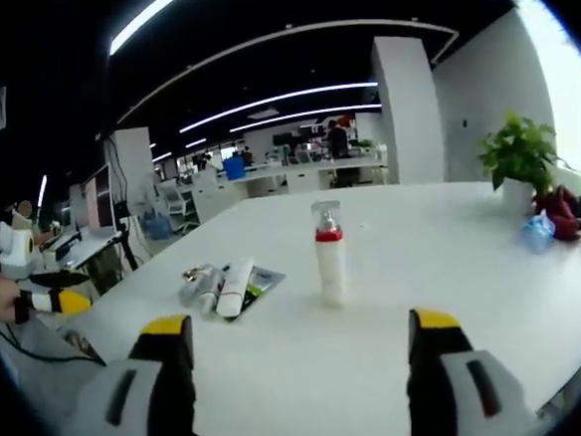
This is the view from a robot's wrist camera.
nearer the camera, pixel x=409, y=222 or the pump bottle seen at x=329, y=255:
pump bottle seen at x=329, y=255
nearer the camera, pixel x=331, y=337 or pixel x=294, y=376:
pixel x=294, y=376
nearer the camera, pixel x=194, y=177 or pixel x=320, y=239:
pixel x=320, y=239
nearer the camera, pixel x=220, y=220 or pixel x=381, y=253:
pixel x=381, y=253
real distance the pump bottle seen at x=329, y=255 to pixel x=409, y=222 (centimetres):
41
